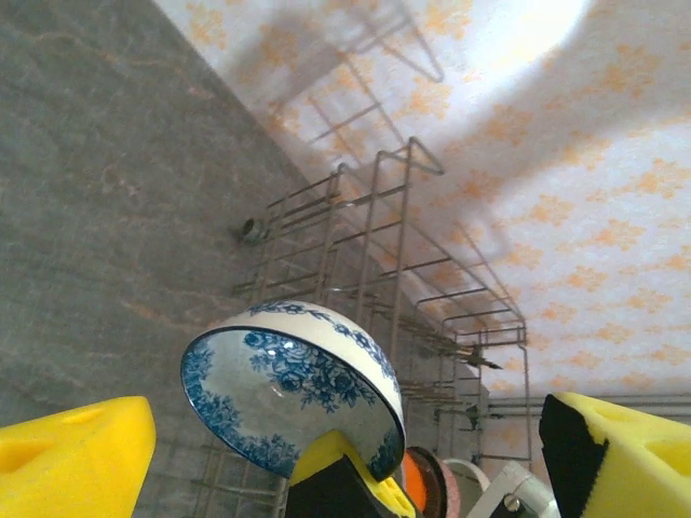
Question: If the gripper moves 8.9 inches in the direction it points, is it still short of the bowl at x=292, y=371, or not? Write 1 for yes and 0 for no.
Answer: 0

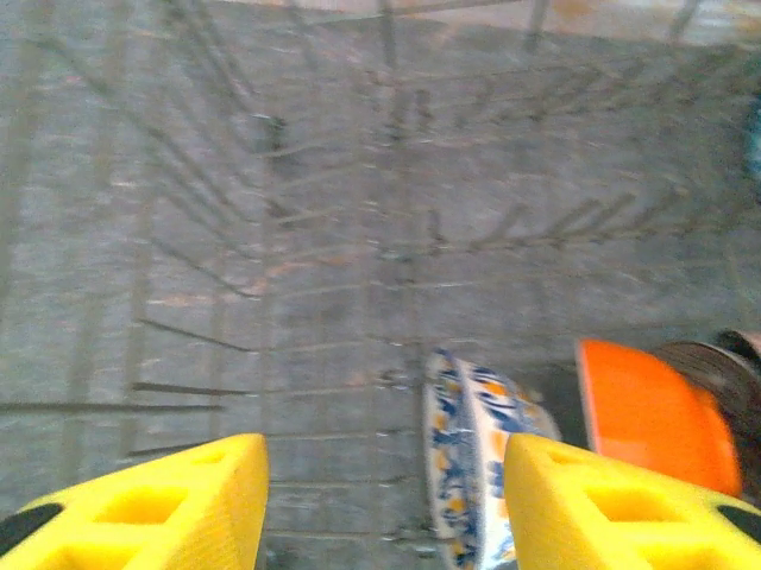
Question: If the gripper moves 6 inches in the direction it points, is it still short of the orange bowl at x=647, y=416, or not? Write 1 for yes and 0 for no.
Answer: 0

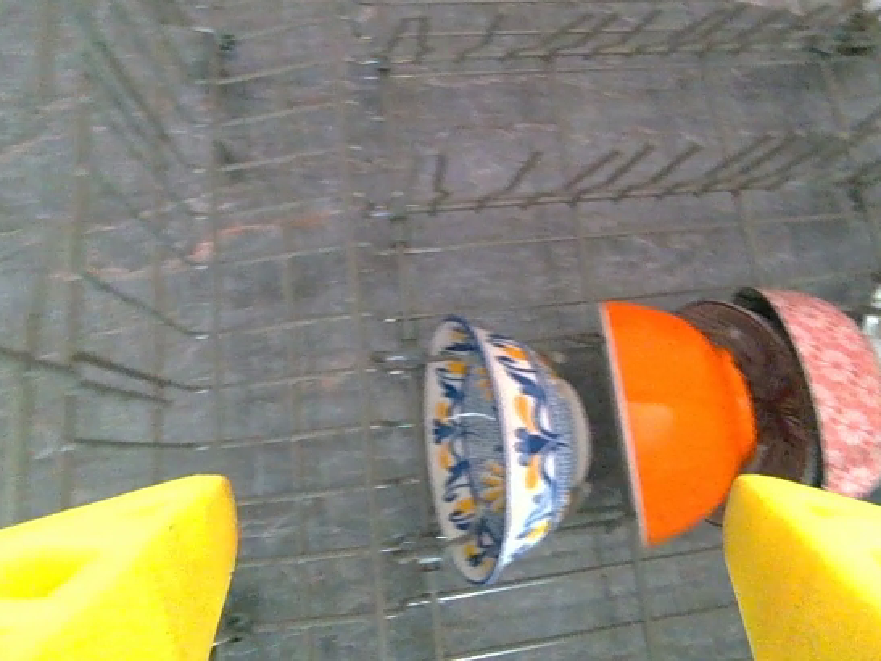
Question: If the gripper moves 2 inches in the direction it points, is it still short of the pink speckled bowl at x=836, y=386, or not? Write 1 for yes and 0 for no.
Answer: 1

